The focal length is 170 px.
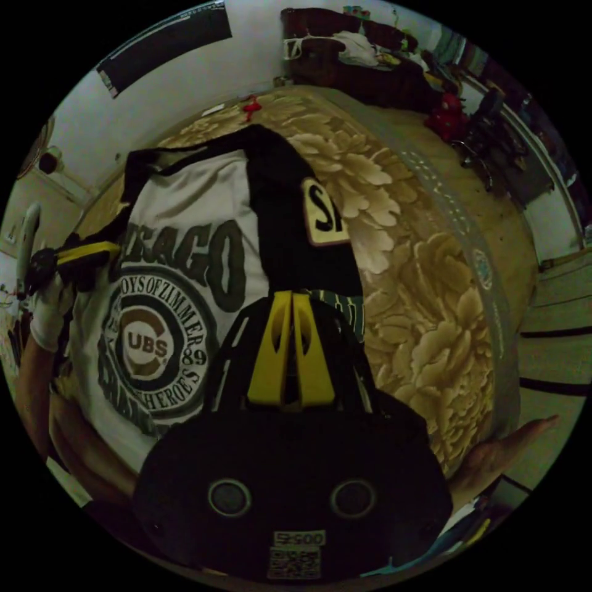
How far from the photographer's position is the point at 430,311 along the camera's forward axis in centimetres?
18.4

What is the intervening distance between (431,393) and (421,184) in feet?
1.104

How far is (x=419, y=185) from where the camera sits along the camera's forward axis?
0.710 feet

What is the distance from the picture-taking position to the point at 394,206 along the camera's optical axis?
0.205 metres

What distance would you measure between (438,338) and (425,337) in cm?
2.4

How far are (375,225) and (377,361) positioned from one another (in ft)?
0.558

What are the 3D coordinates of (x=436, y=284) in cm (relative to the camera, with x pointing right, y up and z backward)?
(19.0, 2.0, -18.8)

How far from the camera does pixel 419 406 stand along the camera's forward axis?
170 millimetres

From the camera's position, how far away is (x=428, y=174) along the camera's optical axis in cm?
22.9

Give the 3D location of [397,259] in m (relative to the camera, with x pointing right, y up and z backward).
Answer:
(0.128, 0.051, -0.194)

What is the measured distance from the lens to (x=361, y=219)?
0.665 feet

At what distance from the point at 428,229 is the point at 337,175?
0.158m

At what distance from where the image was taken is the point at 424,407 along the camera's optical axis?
169 millimetres

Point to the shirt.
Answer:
(184, 203)

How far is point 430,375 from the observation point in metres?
0.173
